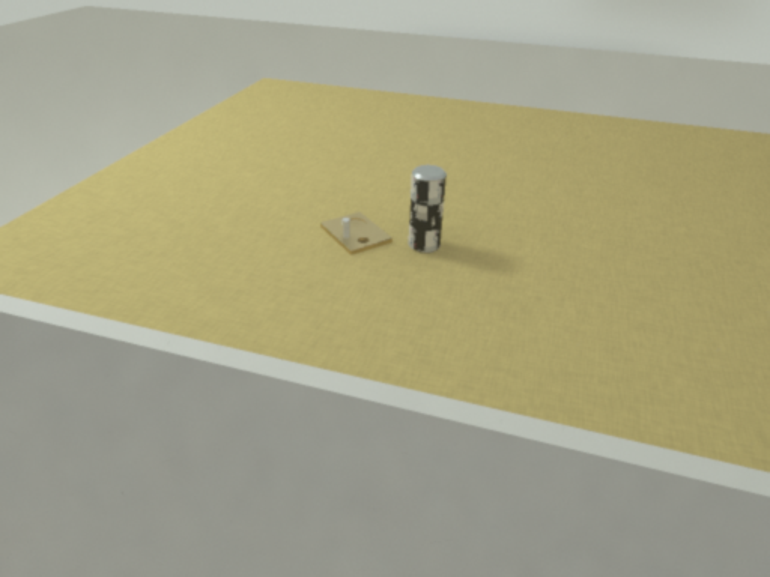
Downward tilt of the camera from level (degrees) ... 35
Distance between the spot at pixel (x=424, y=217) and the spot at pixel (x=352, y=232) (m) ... 0.140
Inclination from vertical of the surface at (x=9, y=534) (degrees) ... 0
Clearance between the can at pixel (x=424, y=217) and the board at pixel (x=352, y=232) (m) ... 0.027
